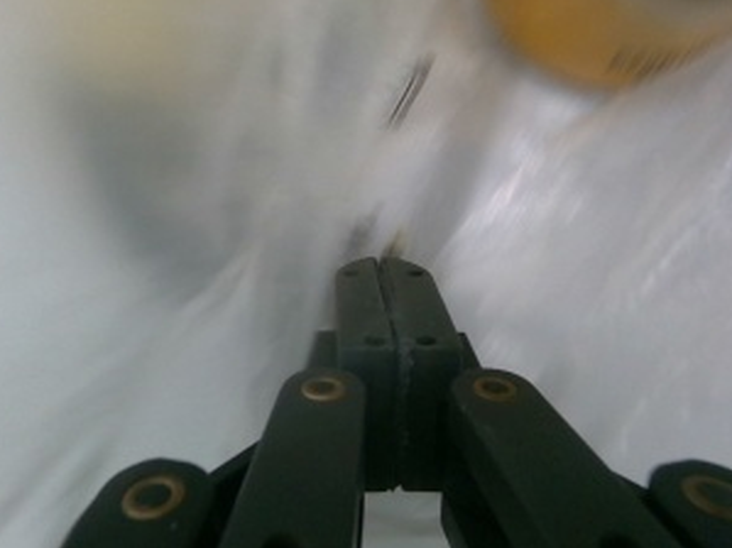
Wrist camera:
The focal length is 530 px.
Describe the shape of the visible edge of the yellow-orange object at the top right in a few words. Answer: Curved, like part of a circle
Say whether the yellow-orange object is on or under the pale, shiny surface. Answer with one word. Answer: On
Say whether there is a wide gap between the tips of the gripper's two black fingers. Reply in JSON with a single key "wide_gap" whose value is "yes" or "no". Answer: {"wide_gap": "no"}
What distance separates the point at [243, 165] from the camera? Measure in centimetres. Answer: 14.5 cm
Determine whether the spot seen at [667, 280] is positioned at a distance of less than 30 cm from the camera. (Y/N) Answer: Y
